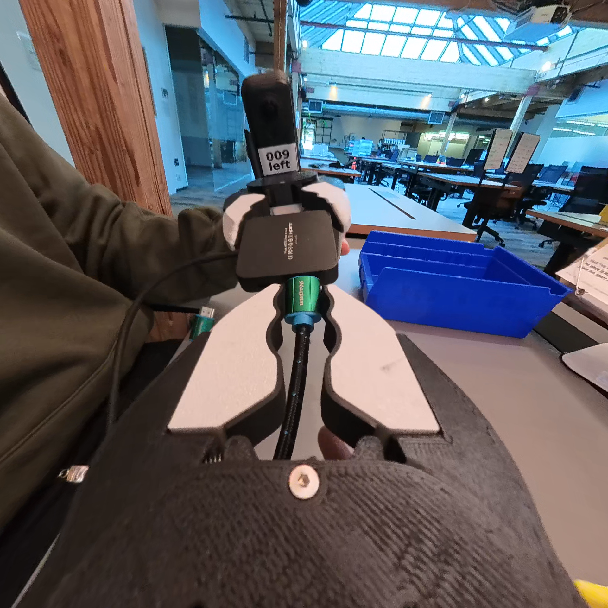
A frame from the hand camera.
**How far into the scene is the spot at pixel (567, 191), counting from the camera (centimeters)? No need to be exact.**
392

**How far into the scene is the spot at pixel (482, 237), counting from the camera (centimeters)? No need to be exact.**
385

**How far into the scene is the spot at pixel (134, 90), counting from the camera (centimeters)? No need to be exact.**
69

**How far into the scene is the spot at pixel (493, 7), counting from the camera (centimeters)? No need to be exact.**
376

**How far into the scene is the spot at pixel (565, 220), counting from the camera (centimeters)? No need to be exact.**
162

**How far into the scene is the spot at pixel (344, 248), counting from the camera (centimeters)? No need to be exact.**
23

